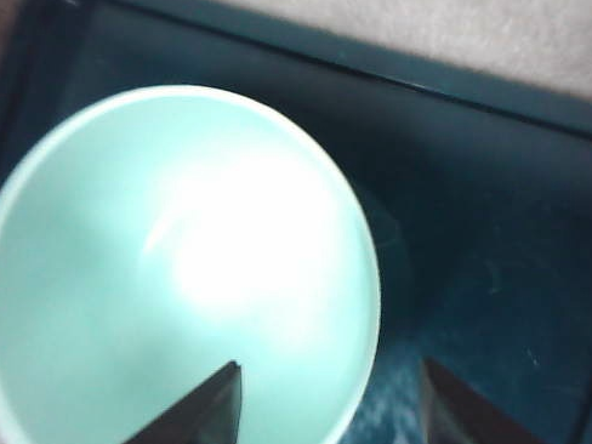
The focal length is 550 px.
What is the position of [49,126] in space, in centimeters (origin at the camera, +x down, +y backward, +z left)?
(-3.9, -23.4, 10.1)

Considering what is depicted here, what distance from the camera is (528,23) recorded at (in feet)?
0.629

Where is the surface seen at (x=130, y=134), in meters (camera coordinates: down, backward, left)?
(-0.027, -0.174, 0.051)

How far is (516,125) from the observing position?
0.608 feet

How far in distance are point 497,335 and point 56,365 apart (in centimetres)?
14.5

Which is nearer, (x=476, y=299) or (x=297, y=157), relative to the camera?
(x=297, y=157)

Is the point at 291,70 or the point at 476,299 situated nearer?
the point at 476,299

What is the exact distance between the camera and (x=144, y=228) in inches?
7.98

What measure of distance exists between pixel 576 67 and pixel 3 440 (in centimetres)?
26.3

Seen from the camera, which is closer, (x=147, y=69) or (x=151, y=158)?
(x=151, y=158)

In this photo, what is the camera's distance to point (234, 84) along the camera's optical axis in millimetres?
214

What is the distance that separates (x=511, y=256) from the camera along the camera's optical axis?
0.595 feet

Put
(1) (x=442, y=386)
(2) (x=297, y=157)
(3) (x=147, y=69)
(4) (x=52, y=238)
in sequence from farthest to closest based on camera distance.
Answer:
(3) (x=147, y=69), (4) (x=52, y=238), (2) (x=297, y=157), (1) (x=442, y=386)

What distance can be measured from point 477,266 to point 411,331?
3.2cm

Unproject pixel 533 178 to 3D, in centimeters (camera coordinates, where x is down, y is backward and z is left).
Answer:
(-1.5, -18.2, -8.0)

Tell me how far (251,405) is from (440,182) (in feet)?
0.336

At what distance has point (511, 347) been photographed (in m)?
0.178

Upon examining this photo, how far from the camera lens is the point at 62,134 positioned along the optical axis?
0.167 meters

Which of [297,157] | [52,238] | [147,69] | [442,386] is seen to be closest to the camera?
[442,386]

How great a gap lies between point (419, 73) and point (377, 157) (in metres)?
0.032

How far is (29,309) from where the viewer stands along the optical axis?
177 mm

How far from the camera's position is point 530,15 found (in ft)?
0.629

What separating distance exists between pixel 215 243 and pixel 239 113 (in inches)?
2.55
